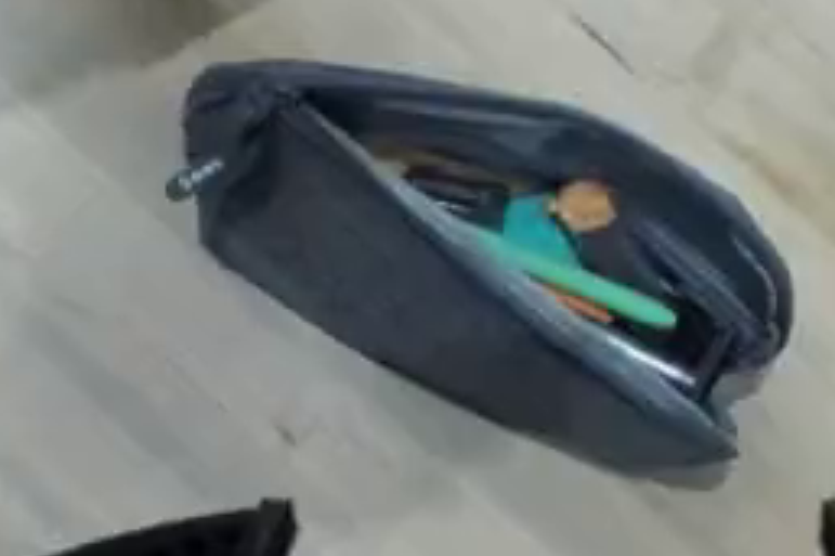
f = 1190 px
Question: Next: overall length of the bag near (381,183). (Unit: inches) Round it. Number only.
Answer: 9

